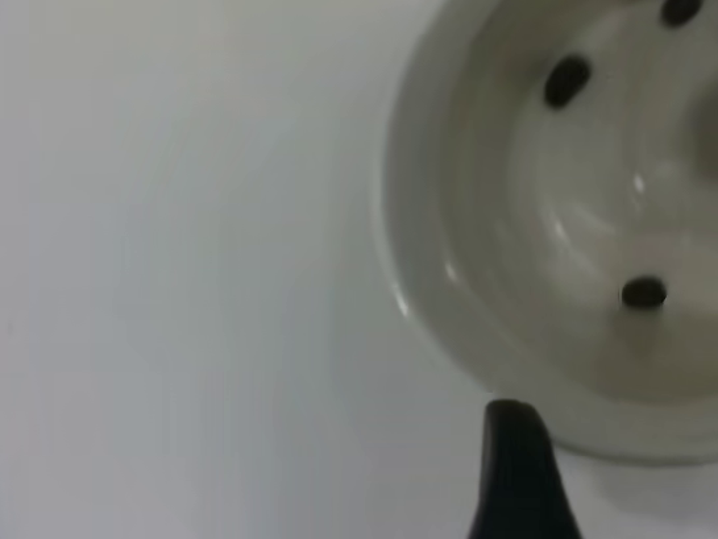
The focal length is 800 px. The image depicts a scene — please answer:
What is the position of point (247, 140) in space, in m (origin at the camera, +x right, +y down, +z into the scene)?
(-0.036, -0.041, 0.258)

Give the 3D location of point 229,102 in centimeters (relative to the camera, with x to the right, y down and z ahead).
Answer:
(-4.1, -5.4, 26.0)

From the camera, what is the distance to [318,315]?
0.25 metres

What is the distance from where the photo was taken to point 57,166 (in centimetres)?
30.2

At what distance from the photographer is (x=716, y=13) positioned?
183 mm

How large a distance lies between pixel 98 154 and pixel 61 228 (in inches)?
1.37

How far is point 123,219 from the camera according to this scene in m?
0.29

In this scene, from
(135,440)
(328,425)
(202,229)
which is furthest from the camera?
(135,440)

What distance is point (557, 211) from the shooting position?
20.5 cm

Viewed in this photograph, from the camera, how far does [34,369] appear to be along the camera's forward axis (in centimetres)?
32.4

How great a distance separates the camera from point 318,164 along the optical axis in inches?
9.67

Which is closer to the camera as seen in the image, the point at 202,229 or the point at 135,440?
the point at 202,229

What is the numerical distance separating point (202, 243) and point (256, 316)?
34 millimetres

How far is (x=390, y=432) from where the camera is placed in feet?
0.79

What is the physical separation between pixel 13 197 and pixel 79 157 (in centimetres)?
4.0

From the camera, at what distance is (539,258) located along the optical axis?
0.21 metres

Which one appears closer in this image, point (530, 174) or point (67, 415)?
point (530, 174)

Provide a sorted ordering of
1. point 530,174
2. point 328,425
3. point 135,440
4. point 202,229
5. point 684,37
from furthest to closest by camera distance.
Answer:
point 135,440, point 202,229, point 328,425, point 530,174, point 684,37

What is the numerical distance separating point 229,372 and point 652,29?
0.16m

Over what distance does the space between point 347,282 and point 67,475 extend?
15.7cm

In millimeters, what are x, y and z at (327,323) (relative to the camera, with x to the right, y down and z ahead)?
(-10, 17, 246)

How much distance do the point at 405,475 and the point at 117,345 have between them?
12.3 centimetres

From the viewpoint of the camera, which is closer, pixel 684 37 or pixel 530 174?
pixel 684 37
